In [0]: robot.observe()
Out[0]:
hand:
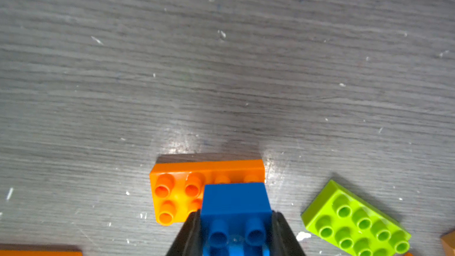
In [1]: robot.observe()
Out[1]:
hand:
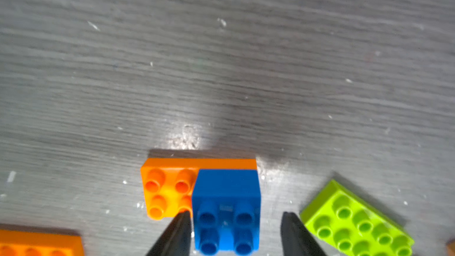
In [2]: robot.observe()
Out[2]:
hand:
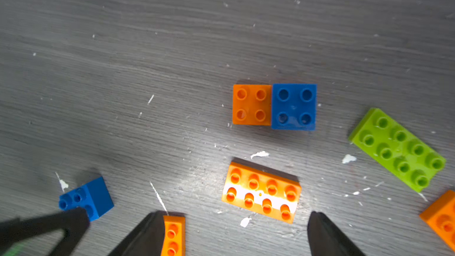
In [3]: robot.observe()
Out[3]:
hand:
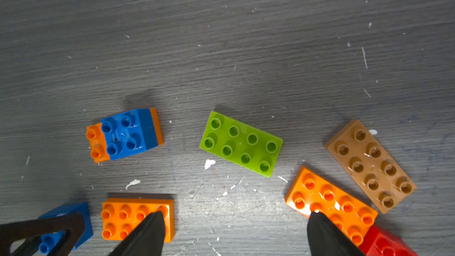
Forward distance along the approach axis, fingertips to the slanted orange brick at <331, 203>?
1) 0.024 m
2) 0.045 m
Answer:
2
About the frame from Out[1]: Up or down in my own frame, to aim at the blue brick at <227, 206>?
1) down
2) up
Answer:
2
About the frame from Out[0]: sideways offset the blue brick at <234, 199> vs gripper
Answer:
0.004 m left.
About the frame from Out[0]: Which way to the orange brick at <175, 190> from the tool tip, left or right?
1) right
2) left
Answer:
2
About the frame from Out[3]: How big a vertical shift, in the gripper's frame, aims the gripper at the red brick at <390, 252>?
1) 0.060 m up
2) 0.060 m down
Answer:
2
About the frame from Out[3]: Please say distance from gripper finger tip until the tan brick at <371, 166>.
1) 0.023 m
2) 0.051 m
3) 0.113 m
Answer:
3
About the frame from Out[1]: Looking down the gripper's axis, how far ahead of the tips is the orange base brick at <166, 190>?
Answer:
0.016 m.
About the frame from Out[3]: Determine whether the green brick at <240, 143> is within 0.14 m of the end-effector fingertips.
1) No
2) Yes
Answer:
2
